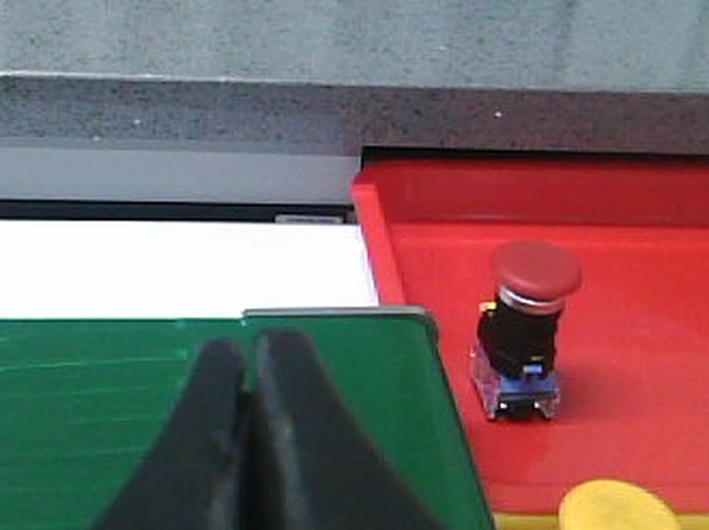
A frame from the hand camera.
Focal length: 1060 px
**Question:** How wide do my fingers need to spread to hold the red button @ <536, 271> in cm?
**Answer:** 4

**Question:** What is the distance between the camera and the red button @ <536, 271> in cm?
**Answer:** 45

